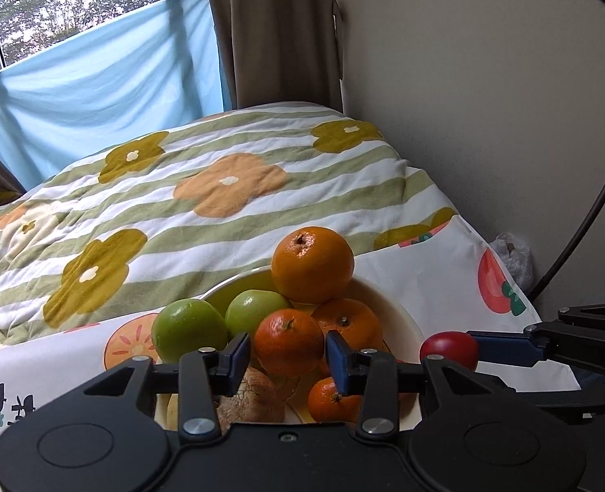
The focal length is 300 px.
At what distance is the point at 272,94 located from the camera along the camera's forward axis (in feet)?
4.017

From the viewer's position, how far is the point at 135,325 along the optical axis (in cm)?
25.4

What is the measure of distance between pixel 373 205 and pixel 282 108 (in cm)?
65.9

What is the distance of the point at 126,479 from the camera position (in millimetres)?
36

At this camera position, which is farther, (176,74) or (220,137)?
(176,74)

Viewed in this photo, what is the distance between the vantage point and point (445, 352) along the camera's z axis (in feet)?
0.461

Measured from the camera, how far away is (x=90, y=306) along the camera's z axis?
46.7 cm

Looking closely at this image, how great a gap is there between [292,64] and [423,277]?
1.226m

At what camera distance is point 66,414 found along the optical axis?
49 mm

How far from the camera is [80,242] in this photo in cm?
63.6

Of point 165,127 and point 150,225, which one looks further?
point 165,127

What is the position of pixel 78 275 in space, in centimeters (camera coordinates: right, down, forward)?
(-49.9, 5.6, 54.0)

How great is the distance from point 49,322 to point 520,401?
731mm

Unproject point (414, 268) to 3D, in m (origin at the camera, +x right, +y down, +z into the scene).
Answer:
(0.113, 0.021, 0.290)

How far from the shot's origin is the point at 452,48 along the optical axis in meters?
0.612

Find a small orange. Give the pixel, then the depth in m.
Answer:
(288, 342), 0.130 m

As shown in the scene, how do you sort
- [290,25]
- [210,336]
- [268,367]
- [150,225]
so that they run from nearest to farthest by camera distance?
[268,367] → [210,336] → [150,225] → [290,25]

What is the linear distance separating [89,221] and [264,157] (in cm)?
52.8
